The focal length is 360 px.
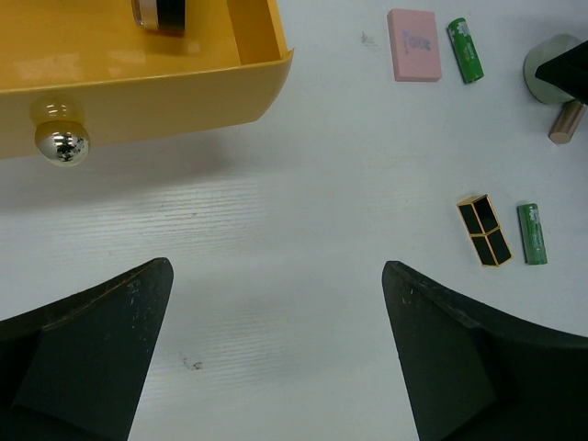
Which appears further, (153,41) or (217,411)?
(217,411)

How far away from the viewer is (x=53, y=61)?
0.202 m

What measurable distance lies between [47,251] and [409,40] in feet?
1.289

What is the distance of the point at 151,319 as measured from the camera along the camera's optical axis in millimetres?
130

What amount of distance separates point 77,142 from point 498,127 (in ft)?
1.373

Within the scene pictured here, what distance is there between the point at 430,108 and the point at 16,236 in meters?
0.402

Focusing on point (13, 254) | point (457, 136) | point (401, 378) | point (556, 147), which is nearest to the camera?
point (13, 254)

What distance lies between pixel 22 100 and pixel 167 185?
163 mm

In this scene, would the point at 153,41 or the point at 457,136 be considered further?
the point at 457,136

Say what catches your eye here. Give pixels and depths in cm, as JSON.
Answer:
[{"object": "bare counter", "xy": [303, 184], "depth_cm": 34.0}, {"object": "yellow drawer", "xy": [138, 83], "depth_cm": 15.3}]

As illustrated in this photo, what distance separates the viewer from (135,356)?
0.384 feet

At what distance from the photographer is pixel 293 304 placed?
0.330m

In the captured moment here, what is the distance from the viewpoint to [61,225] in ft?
0.935

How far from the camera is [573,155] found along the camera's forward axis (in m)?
0.432

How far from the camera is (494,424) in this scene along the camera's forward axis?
0.237ft

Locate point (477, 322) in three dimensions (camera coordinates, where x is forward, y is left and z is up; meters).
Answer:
(0.082, -0.043, -0.022)

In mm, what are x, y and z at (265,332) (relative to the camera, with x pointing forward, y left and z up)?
(322, 23, -95)

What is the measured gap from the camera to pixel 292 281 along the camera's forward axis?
0.331 m
